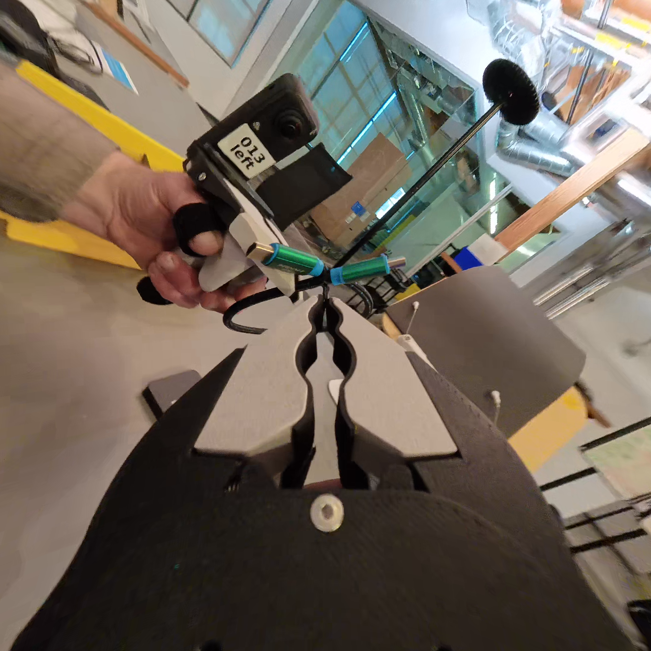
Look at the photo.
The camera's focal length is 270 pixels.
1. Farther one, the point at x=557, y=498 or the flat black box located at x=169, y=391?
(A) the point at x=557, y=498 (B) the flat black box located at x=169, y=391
A
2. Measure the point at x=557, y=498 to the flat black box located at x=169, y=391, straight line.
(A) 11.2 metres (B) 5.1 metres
B
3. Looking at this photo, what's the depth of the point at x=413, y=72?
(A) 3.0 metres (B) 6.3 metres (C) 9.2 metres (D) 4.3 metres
D
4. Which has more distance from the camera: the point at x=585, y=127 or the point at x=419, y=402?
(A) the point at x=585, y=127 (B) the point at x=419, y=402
A
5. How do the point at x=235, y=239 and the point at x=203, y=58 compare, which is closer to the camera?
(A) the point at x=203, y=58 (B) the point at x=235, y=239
B
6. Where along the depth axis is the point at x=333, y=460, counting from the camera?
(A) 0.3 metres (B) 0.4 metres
B
